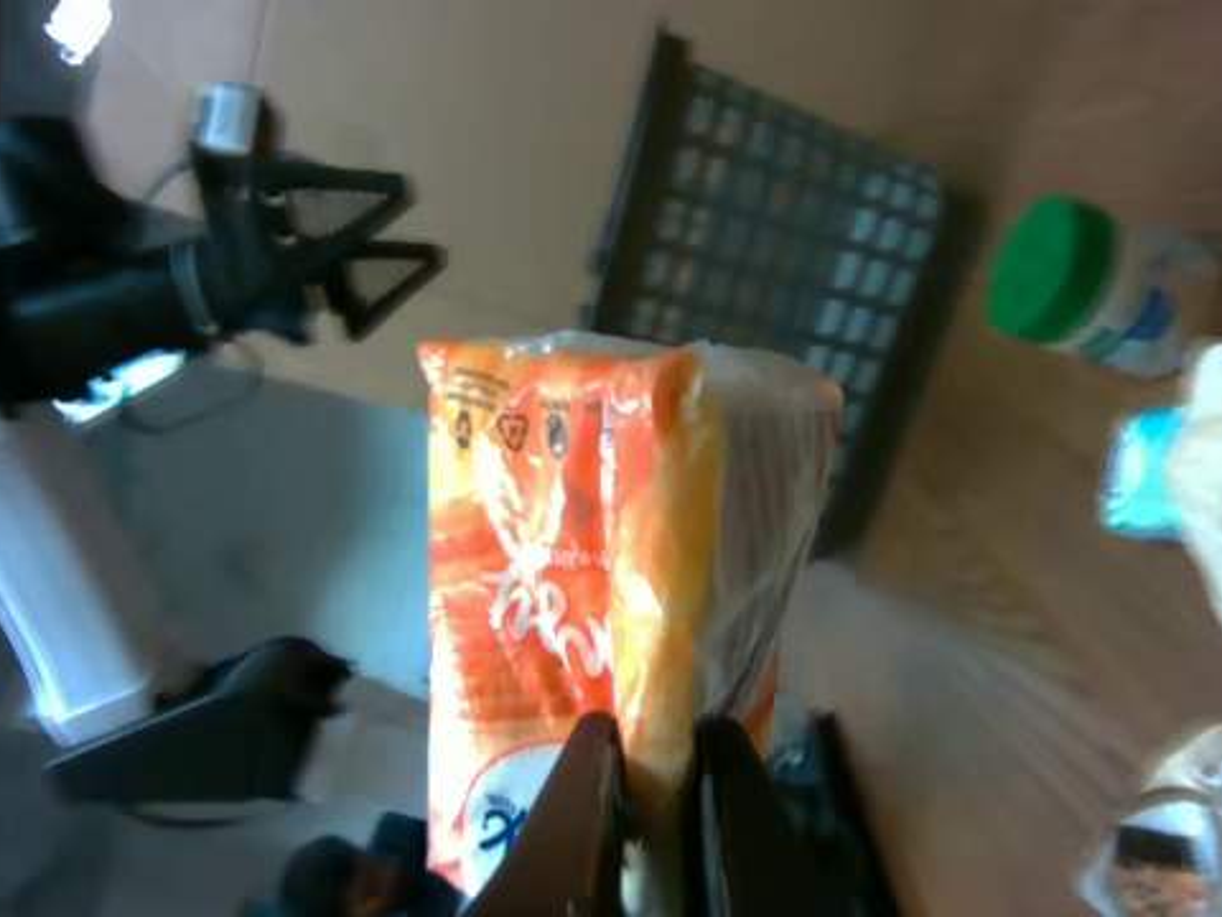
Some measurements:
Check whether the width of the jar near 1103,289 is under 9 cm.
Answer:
yes
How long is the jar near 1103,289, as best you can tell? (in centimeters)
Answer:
Approximately 9.5 cm.
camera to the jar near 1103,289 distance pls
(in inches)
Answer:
The depth is 13.8 in.
